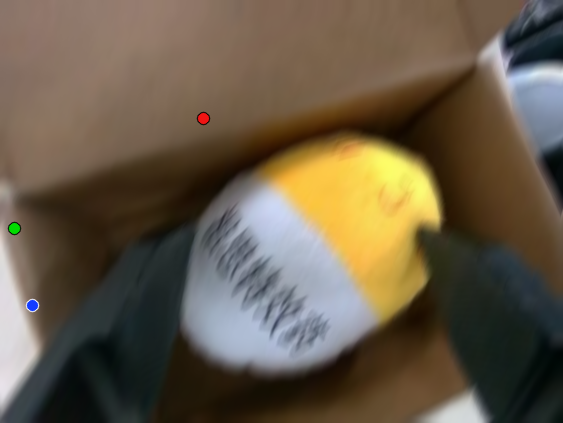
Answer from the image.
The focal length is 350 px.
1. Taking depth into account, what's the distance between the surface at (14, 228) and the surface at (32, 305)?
about 2.0cm
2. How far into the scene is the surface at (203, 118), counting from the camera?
about 9.2cm
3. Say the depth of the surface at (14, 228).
about 8.6cm
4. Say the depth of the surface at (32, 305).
about 8.3cm
